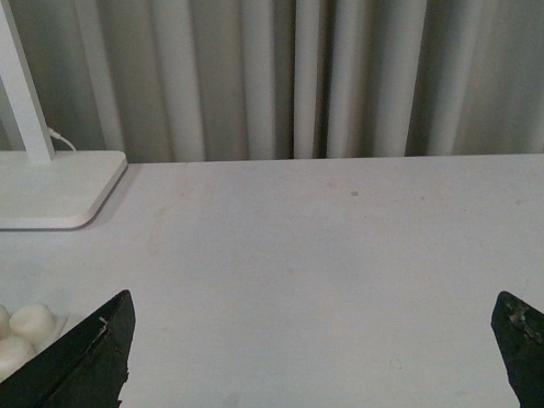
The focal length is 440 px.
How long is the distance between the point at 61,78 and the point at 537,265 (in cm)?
59.6

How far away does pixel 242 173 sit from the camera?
1.766ft

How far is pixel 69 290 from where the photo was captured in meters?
0.365

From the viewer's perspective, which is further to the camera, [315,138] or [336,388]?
[315,138]

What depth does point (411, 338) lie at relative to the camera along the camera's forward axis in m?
0.317

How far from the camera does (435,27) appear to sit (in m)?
0.541

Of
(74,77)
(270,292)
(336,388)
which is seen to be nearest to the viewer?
(336,388)

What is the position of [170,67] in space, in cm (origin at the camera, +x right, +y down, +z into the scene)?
(-12.7, -17.1, 54.3)

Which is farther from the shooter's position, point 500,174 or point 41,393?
point 500,174

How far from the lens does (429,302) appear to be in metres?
0.348

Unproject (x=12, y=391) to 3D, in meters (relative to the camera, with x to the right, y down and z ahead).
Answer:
(-0.040, 0.029, 0.067)

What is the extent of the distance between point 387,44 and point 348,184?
0.183 m

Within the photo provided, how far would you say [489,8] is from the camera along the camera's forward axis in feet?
1.684

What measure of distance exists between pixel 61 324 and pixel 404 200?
13.91 inches

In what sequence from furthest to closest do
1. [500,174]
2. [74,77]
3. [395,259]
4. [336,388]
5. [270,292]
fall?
1. [74,77]
2. [500,174]
3. [395,259]
4. [270,292]
5. [336,388]

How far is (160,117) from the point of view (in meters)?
0.599

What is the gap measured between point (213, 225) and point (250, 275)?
0.289 ft

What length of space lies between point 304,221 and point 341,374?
185 mm

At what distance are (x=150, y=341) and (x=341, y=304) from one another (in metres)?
0.148

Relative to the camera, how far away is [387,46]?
0.537 metres

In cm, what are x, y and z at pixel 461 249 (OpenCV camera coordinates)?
(17.5, 4.2, 40.4)

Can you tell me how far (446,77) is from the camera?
0.552 meters

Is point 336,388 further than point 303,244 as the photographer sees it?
No
